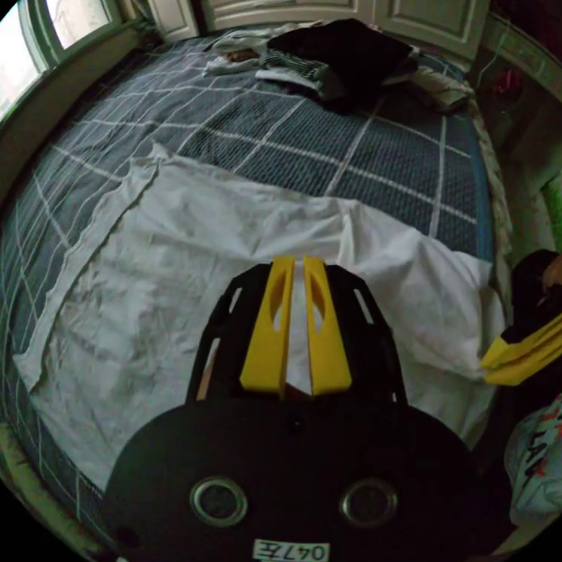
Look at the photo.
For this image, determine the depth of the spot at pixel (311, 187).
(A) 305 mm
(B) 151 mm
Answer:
A
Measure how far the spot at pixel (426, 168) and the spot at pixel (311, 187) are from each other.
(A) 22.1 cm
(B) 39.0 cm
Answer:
A
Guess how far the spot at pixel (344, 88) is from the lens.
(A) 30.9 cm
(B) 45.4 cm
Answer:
A
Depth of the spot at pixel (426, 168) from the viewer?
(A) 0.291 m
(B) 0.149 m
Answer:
A
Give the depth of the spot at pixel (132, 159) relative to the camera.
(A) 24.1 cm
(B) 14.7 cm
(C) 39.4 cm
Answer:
C
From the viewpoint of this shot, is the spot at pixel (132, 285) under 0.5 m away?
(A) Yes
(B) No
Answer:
A
